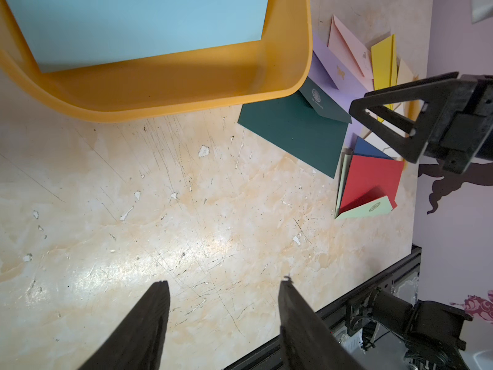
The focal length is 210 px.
What two moves in the plane at right angles to the fingers would put the TCP in line with the dark green envelope at column 283, row 120? Answer in cm. No need to be exact. Reply in plain English.
Needs 9 cm right and 2 cm up to point at the dark green envelope at column 283, row 120.
Going 52 cm along the direction the fingers point: short of the dark green envelope at column 283, row 120 still? Reply YES or NO.
NO
